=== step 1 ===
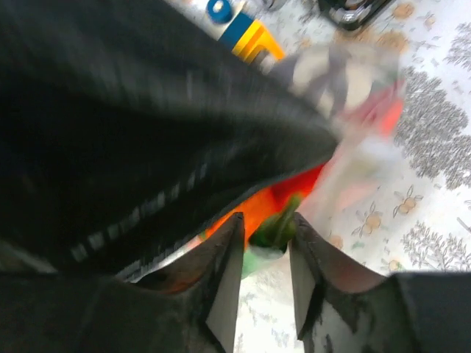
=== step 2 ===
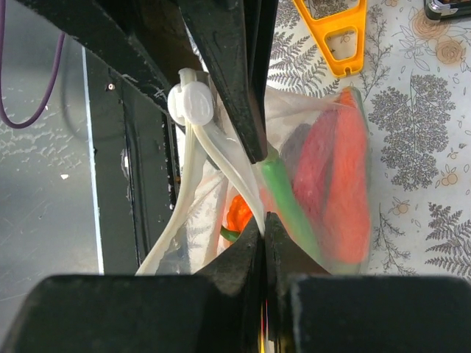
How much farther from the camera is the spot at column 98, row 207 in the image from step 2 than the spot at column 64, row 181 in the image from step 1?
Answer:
16.4 in
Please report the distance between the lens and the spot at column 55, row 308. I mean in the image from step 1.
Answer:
1.3 in
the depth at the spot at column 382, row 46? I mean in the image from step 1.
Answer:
12.4 in
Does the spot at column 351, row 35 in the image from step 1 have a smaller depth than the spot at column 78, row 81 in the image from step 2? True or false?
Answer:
true
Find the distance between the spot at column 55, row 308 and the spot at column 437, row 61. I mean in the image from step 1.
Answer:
14.1 in
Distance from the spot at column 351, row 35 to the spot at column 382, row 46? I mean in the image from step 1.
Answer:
1.4 in
